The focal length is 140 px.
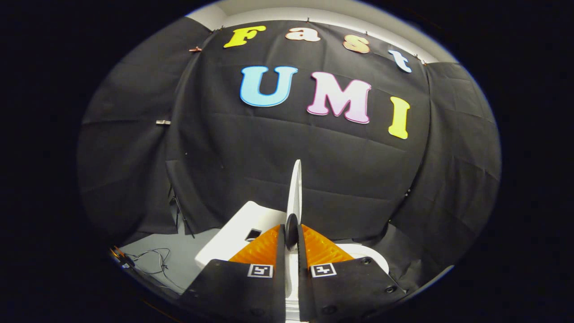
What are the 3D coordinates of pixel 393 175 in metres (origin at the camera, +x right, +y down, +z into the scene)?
(0.737, 0.090, 0.841)

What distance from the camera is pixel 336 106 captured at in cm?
76.1

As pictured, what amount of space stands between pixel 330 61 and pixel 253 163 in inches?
36.74

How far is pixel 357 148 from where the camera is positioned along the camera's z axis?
32.20 inches

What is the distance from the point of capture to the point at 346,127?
78.9cm

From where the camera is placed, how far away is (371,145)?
2.634ft

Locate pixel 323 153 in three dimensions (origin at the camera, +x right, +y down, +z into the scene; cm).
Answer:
(19.1, -7.6, 85.0)

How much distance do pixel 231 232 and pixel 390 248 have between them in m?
1.374

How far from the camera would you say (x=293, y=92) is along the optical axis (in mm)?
752

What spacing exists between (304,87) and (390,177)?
0.896 metres

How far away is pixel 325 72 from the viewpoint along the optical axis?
27.57 inches

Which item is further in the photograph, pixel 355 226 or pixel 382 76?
pixel 355 226

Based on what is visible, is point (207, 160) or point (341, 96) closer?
point (341, 96)

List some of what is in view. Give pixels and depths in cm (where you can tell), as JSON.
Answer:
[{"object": "white toilet tank", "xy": [237, 233], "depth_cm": 39.1}, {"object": "thin dark stand leg", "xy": [181, 215], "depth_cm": 88.4}, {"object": "grey floor", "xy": [179, 255]}, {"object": "white toilet lid", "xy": [295, 193]}]

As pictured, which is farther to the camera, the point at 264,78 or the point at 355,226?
the point at 355,226

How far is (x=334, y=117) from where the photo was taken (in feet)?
2.560

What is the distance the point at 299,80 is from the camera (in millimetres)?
726

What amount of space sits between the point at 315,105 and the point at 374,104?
15.50 inches
